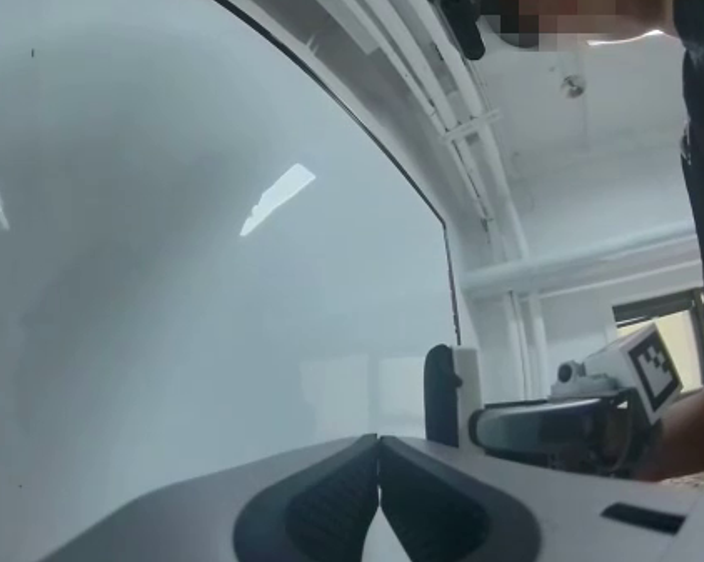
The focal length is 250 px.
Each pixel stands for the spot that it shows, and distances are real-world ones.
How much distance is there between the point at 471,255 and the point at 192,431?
2399mm

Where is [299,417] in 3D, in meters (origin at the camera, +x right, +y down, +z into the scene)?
(-0.049, 0.120, 0.203)

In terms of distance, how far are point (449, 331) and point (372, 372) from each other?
0.32 meters

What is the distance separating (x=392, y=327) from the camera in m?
0.36

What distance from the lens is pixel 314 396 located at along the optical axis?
0.22 metres

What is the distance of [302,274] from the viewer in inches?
10.09

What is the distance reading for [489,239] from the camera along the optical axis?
202.7 cm

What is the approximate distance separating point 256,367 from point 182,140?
0.663 ft

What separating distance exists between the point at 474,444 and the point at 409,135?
2017 millimetres

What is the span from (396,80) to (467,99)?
0.57 m

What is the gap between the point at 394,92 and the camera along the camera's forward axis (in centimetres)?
158.9

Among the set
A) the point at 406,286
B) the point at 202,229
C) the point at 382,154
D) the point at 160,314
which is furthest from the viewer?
the point at 382,154

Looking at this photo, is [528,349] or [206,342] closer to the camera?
[206,342]

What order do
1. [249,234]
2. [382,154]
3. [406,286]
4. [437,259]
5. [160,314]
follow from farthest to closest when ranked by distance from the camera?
[437,259] > [382,154] > [406,286] > [249,234] > [160,314]

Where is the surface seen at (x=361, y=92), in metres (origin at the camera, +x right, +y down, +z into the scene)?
(0.031, -1.085, 1.296)

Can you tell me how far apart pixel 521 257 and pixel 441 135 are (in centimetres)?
99.9

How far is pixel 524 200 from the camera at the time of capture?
77.74 inches

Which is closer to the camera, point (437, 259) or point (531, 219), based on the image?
point (437, 259)

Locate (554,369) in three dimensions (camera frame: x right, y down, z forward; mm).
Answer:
(1637, 686, 1577)

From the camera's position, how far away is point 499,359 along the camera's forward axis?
1.84m

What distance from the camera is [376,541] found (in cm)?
21.1

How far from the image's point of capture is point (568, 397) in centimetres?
15.9

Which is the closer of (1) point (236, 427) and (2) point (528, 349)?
(1) point (236, 427)
